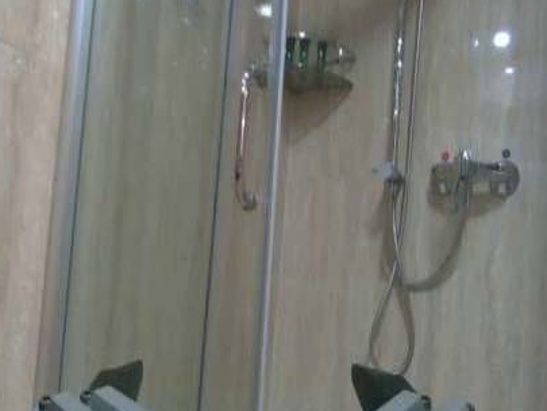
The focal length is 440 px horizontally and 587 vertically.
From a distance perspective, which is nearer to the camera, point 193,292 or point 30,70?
point 193,292

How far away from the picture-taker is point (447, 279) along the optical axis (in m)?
1.24

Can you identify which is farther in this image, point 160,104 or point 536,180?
point 536,180

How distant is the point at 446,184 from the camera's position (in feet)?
4.17

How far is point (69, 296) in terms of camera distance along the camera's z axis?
78.3 centimetres

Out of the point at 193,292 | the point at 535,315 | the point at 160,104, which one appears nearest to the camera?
the point at 193,292

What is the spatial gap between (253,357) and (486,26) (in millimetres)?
1033

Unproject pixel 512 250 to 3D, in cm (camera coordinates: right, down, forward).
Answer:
(59.3, 8.7, 116.9)

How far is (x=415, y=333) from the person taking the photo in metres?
1.26

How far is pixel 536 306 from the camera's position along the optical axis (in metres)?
1.12

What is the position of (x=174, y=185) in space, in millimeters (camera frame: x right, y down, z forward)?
(-156, -23, 684)

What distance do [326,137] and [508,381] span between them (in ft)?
2.38

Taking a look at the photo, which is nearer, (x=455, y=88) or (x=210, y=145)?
(x=210, y=145)

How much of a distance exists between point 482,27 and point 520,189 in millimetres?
349

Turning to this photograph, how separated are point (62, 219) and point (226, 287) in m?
0.38

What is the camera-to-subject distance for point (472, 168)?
4.035 feet

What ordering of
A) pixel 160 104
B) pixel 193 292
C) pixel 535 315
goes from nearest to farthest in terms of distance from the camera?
pixel 193 292 → pixel 160 104 → pixel 535 315

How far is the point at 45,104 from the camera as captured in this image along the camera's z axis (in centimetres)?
79.2

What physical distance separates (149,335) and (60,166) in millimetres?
326

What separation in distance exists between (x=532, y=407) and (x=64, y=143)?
1.15 m

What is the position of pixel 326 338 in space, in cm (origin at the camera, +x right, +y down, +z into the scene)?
(16.0, 31.0, 137.9)

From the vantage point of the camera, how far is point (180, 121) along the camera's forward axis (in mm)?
696

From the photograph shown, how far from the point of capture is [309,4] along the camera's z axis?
1568 mm
